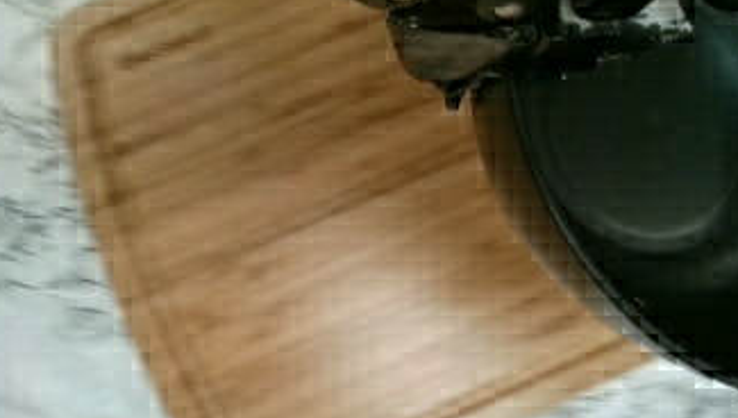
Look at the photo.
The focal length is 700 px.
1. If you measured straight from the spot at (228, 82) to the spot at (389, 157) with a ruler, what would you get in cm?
9.3 centimetres
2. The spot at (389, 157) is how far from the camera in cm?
36.6 centimetres
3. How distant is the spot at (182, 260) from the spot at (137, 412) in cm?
8.4 centimetres
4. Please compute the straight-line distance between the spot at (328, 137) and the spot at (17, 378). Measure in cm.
20.6 centimetres
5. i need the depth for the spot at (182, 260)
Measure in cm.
35.6 centimetres
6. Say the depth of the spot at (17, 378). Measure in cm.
36.2 centimetres
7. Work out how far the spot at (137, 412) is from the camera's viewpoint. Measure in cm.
36.3 centimetres
